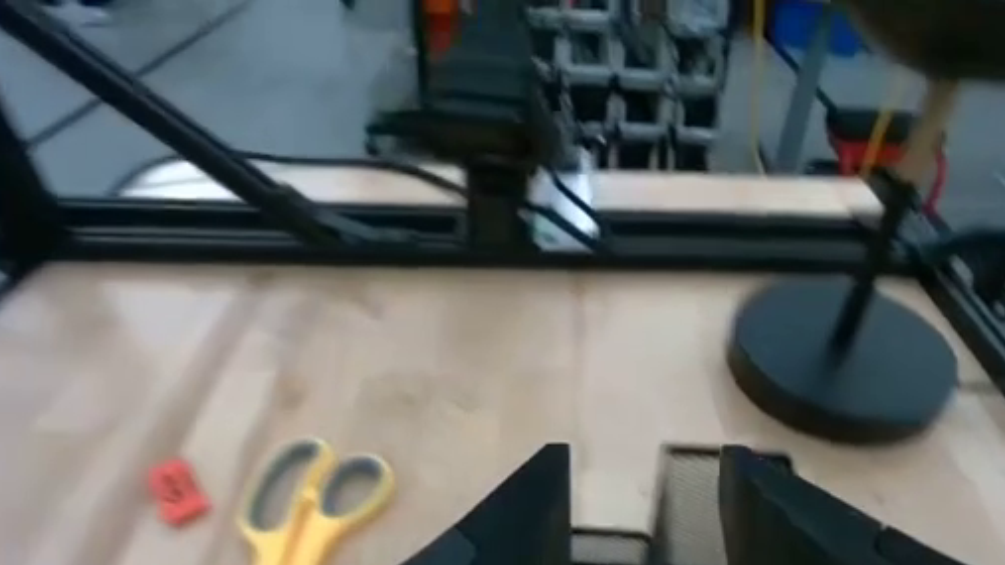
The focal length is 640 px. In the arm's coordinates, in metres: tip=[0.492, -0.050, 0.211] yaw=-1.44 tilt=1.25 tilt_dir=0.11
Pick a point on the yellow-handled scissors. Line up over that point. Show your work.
Yellow-handled scissors: pixel (292, 544)
Spot straight below the gripper: below the image
Offset right in the image ≈ -0.148 m
Offset up in the image ≈ 0.120 m
Image right, in the arm's axes = (cos(yaw), sin(yaw)) = (cos(-1.44), sin(-1.44)) = (0.130, -0.991)
Image up, in the arm's axes = (-sin(yaw), cos(yaw)) = (0.991, 0.130)
Move = offset right × image right + offset up × image up = -0.148 × (0.130, -0.991) + 0.120 × (0.991, 0.130) = (0.100, 0.162) m
Target = tip + move = (0.492, -0.050) + (0.100, 0.162) = (0.592, 0.112) m
Length of the move = √(0.100² + 0.162²) = 0.190 m
Lined up to begin with (within 0.02 m)? 0.190 ≥ 0.02, so no
